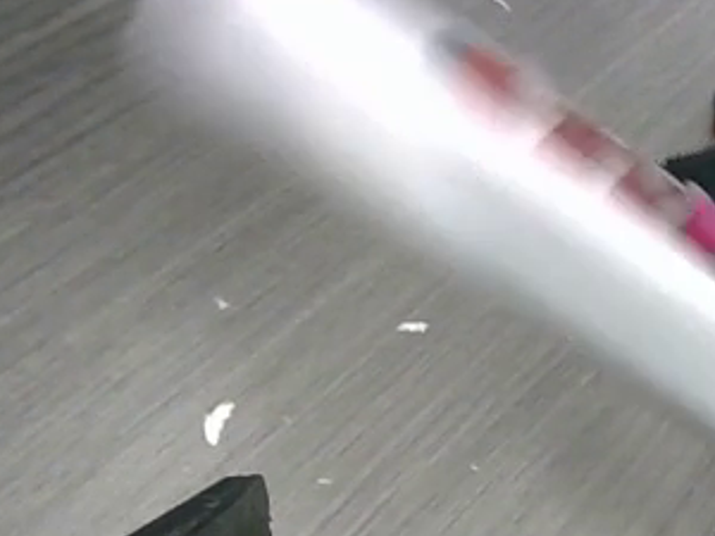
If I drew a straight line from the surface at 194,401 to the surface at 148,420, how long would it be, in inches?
About 0.5 inches, straight-line.
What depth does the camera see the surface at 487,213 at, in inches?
The depth is 4.0 inches.
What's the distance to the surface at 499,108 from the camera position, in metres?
It's roughly 0.103 metres from the lens.
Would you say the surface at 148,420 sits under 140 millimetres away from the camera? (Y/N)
N.
